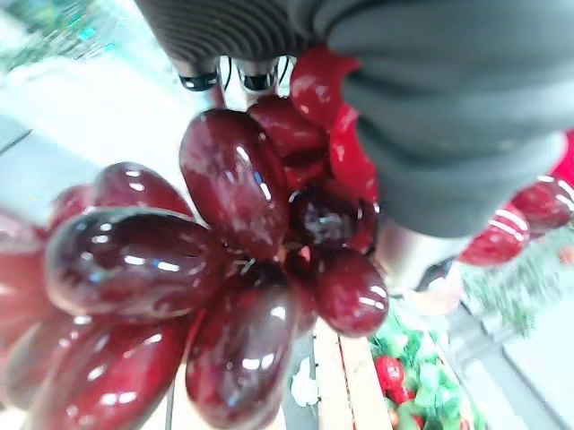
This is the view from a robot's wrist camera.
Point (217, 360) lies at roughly 6.3 centimetres from the camera.
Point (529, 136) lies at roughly 4.0 centimetres from the camera.
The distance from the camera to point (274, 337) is 6.6 centimetres.
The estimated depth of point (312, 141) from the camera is 9.1 centimetres.
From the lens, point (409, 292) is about 8.8 centimetres away.
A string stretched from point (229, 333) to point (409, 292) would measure 5.6 centimetres.
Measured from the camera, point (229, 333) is 6.5 centimetres away.
